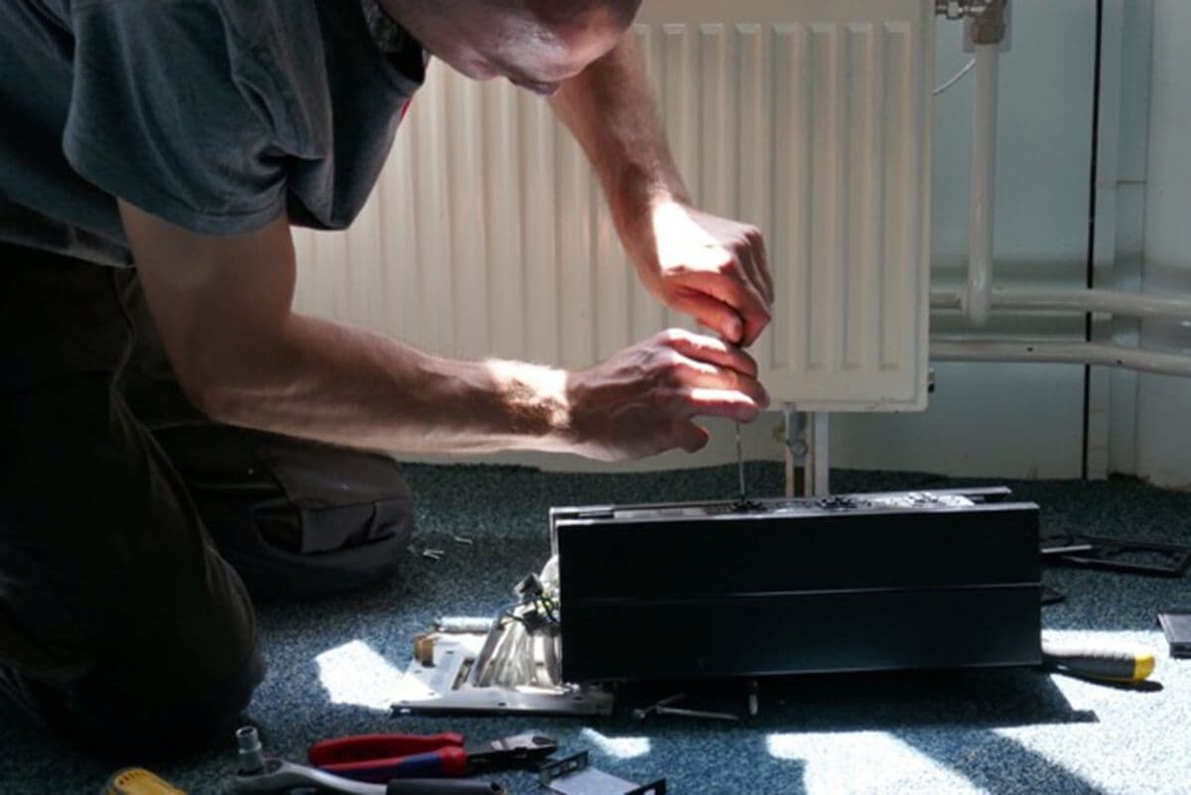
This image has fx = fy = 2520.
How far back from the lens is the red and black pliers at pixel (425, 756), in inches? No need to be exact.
Around 72 inches
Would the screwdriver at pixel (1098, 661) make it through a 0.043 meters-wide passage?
Yes
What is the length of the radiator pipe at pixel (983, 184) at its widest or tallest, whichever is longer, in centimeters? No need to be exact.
Around 28 centimeters
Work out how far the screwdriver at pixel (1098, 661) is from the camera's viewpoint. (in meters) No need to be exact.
Around 2.00 meters
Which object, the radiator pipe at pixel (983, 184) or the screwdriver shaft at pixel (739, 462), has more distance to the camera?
The radiator pipe
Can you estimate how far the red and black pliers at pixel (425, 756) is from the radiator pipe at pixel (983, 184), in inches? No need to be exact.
Around 38 inches
